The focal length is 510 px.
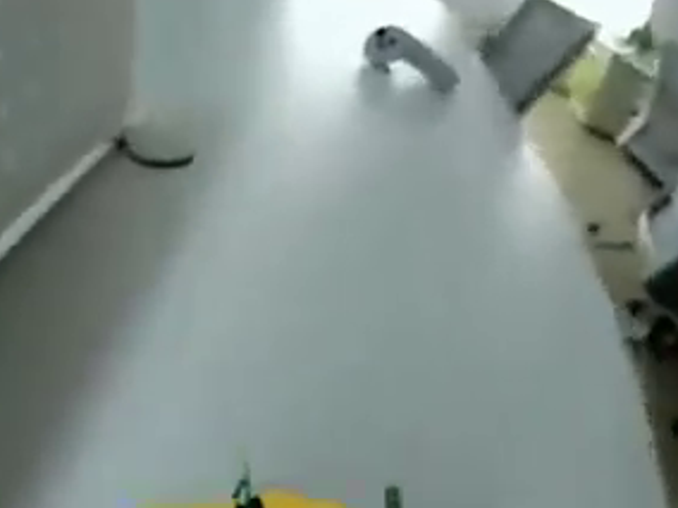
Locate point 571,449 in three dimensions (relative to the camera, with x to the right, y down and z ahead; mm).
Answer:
(124, 97, 228)

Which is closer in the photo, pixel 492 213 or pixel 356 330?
pixel 356 330

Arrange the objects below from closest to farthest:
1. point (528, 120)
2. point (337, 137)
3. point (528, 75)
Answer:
point (337, 137), point (528, 75), point (528, 120)

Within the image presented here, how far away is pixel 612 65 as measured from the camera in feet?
11.857

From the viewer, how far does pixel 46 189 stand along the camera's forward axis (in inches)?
9.89

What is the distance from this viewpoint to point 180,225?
0.897 feet

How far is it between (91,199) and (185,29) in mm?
389

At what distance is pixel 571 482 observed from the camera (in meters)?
0.211

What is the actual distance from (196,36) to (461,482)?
55.0 centimetres

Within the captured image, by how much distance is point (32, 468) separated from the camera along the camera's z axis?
145 millimetres

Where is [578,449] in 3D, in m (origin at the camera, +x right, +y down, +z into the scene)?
(0.129, 0.098, 0.229)

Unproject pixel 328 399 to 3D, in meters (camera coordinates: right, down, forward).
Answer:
(-0.003, 0.062, 0.213)

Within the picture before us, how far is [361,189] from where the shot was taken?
0.358 meters

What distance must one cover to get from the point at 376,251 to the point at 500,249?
0.341 ft

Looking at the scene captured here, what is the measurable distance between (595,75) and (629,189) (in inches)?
55.49

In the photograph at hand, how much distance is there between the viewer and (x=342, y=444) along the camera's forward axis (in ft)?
0.647

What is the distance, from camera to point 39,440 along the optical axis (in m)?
0.155

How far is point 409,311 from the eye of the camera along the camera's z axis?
27.2 cm

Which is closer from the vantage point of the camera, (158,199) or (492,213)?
(158,199)

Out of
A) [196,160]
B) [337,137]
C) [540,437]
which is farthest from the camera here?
[337,137]

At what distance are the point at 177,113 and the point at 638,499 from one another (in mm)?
411

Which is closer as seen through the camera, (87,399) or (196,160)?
(87,399)

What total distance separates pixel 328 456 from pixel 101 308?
0.121m
